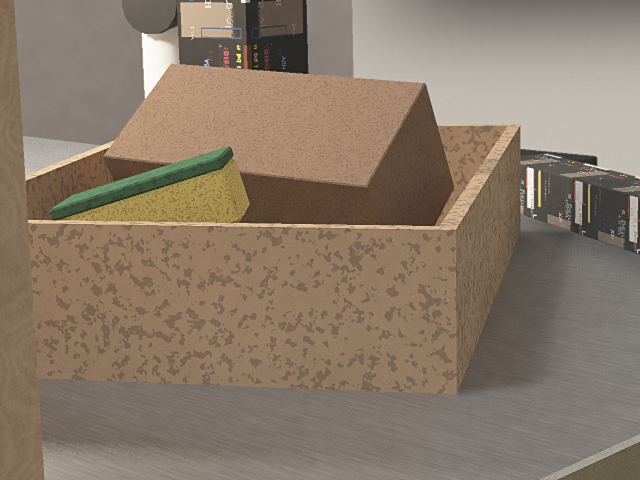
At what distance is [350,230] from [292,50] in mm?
497

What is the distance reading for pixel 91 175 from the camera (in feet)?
3.008

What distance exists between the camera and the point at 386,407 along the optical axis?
0.648 metres

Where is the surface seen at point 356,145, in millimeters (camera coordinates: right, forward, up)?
(20, 820, 52)

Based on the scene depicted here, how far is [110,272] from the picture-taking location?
2.252ft

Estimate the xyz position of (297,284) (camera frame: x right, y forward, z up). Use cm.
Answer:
(-1.0, 66.9, -2.0)

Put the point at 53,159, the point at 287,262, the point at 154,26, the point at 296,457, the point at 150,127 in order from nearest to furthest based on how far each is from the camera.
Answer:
1. the point at 296,457
2. the point at 287,262
3. the point at 150,127
4. the point at 154,26
5. the point at 53,159

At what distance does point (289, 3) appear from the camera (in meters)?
1.126

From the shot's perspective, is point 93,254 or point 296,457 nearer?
point 296,457

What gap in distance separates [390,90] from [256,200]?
9.9cm

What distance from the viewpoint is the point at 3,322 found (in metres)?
0.361

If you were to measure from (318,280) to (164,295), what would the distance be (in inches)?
2.88

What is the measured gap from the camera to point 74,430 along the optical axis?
627mm

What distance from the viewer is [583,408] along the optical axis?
64.0 cm

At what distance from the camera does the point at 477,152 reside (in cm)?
101.5

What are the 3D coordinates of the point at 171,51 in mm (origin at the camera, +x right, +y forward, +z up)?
(-133, 1326, 168)

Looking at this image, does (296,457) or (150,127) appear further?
(150,127)

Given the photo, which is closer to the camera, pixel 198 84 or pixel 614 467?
pixel 614 467

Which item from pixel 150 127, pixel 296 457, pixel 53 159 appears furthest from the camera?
pixel 53 159

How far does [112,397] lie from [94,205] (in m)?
0.100

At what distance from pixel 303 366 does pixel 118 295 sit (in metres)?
0.092

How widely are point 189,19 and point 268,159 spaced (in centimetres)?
32.3

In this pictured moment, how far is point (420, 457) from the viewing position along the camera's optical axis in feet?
1.916
